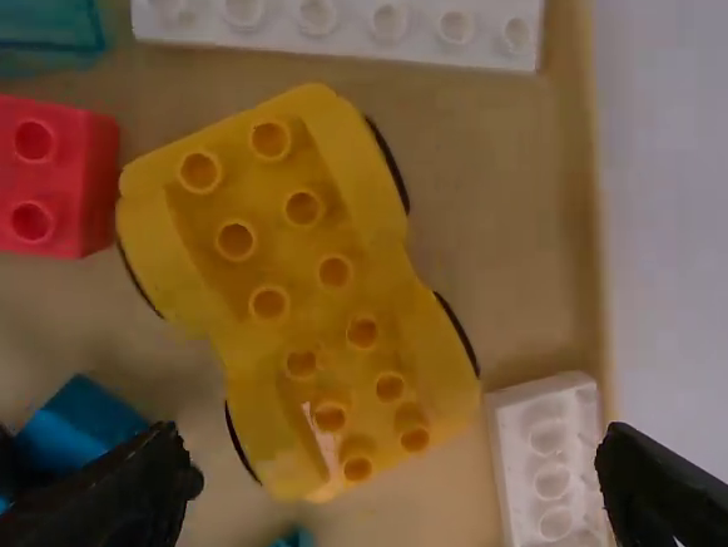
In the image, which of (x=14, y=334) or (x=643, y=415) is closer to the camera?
(x=14, y=334)

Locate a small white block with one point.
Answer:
[550, 469]

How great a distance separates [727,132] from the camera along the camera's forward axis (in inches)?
5.88

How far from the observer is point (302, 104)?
10.8 centimetres

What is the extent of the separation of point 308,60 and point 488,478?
0.14 metres

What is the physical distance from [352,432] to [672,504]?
0.238 ft

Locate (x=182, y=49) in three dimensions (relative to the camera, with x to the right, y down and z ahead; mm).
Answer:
(-44, -55, 121)

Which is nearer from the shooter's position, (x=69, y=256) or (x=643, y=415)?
(x=69, y=256)

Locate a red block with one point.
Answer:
(52,177)

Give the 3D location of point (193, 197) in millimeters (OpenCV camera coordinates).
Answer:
(-37, -16, 107)

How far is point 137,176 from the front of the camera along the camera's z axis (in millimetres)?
106

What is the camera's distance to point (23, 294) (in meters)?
0.13

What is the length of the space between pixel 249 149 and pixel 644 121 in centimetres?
11.8

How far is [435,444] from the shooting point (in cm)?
13.0

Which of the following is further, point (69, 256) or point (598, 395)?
point (598, 395)

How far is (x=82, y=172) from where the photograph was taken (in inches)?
4.14

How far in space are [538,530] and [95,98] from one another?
0.580 feet

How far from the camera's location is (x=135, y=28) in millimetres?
111

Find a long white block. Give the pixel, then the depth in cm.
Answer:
(338, 13), 11.6 cm

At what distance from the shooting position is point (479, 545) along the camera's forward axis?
6.46 inches

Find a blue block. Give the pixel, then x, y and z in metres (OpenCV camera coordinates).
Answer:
(80,432), at (-0.067, 0.038, 0.118)
